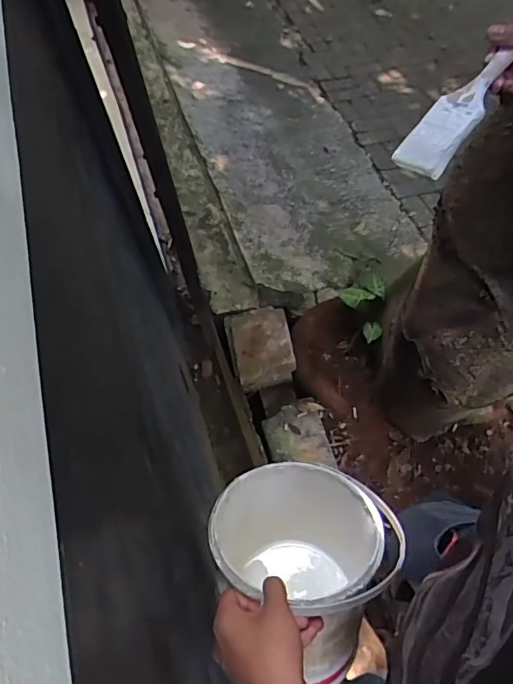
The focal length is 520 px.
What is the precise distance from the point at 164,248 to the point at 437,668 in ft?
6.493

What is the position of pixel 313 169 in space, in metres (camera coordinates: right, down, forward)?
(0.278, -0.845, 2.535)

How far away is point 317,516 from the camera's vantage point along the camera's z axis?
641 millimetres

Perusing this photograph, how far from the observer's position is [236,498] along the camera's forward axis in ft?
2.007

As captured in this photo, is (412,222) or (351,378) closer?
(351,378)

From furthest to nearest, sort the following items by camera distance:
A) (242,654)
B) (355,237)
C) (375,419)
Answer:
(355,237) → (375,419) → (242,654)

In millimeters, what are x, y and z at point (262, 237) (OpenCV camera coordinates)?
(27, -447, 2220)

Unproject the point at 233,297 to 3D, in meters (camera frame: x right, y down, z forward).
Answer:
(-0.090, -0.174, 2.018)

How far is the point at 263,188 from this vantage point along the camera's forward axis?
242.1 centimetres

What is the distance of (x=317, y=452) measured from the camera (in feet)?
5.638

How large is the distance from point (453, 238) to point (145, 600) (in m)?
0.762

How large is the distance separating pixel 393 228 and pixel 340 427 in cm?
105.5

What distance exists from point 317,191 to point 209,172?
524mm

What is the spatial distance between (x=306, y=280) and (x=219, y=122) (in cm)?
113.8

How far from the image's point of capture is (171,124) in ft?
8.533

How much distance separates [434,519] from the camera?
700mm

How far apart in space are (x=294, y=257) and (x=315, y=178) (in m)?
0.565

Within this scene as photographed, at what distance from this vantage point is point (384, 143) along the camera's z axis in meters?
2.686

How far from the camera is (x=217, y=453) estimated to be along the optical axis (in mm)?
1672

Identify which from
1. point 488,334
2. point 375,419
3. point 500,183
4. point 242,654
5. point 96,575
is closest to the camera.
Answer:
point 96,575

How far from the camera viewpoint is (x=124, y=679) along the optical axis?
283mm

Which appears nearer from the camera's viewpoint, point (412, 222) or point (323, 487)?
point (323, 487)
